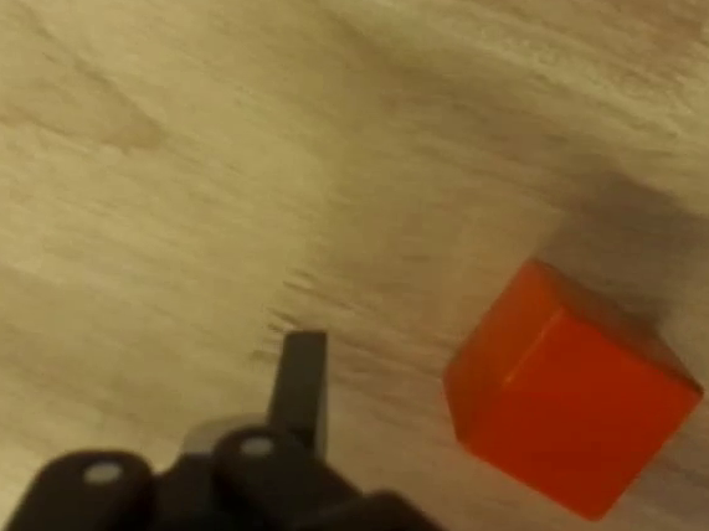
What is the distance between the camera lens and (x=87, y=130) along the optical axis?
0.570ft

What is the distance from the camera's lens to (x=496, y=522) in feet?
0.66

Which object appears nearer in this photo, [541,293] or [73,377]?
[541,293]

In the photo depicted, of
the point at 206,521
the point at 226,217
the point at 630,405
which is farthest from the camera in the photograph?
the point at 226,217

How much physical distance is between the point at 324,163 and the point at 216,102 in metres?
0.02

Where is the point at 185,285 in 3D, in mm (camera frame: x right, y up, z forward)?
(-34, -4, 184)

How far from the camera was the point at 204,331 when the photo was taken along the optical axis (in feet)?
0.61

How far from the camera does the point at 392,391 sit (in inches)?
7.54

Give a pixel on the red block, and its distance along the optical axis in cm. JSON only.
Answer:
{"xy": [575, 406], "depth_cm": 15.6}

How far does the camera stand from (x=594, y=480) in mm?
160

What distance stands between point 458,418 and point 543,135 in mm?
56

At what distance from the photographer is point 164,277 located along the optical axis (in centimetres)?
18.3

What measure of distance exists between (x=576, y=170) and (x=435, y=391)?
54 mm

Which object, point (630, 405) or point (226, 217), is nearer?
point (630, 405)

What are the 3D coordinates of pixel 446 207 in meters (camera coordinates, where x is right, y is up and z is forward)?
(0.018, 0.011, 0.179)

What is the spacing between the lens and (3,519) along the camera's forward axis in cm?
20.1

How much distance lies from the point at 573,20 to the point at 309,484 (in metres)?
0.10

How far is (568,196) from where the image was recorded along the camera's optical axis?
178mm
